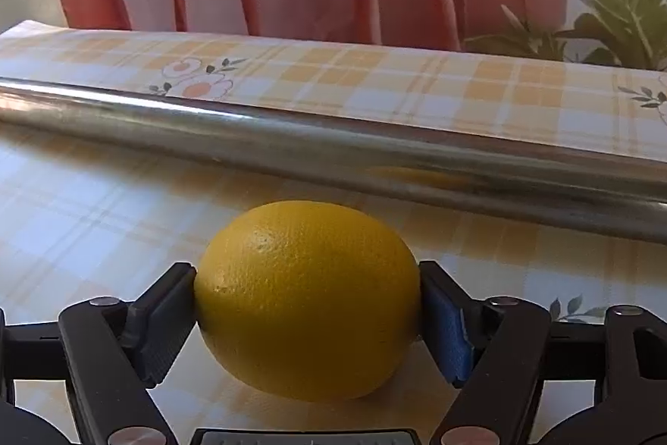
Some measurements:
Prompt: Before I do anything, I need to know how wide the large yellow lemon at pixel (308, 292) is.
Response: Around 2.0 inches

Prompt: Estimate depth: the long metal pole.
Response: Around 7.1 inches

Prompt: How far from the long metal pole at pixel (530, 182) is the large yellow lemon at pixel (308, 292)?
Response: Around 3.9 inches

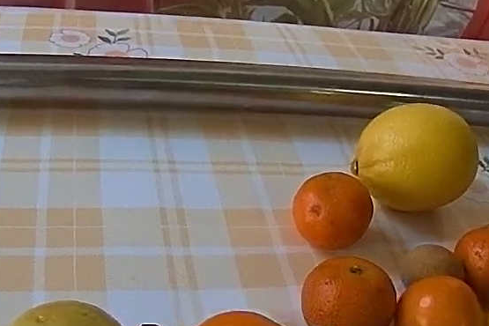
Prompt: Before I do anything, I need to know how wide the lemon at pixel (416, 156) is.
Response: Around 2.4 inches

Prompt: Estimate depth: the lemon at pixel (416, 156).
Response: Around 11.8 inches

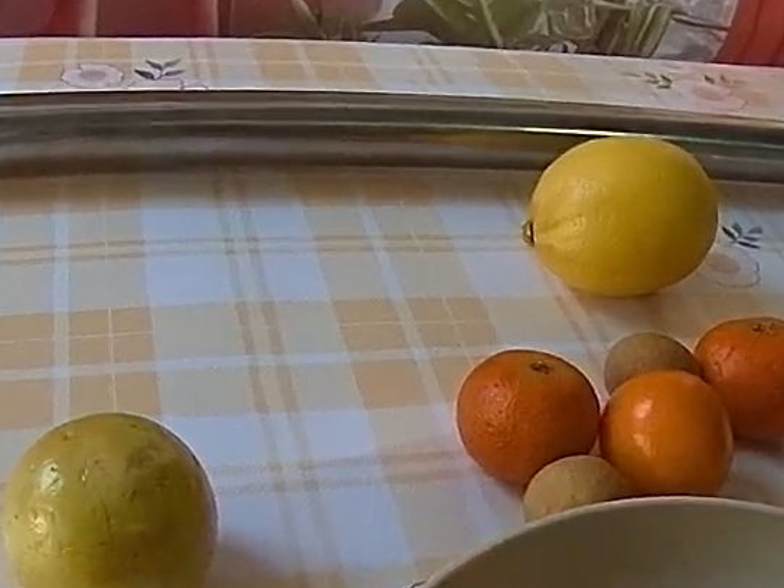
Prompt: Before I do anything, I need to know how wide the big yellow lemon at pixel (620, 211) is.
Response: Around 2.4 inches

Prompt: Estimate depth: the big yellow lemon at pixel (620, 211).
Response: Around 13.0 inches

